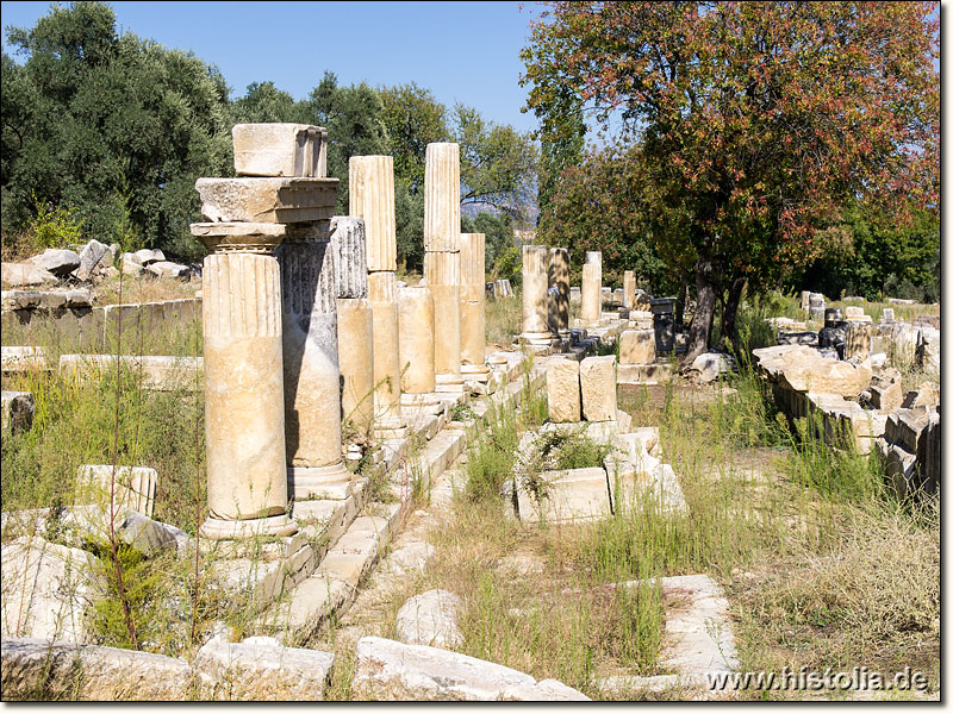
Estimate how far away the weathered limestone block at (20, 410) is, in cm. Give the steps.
Opposite edges: (18, 391), (18, 433)
Physical size ≈ 29.1 cm
Size in pixels = 433 − 391 = 42 px
Focal length ≈ 950 px
Distance from the camera = focal length × physical size ÷ size in pixels = 950 × 29.1 ÷ 42 = 658.2 cm
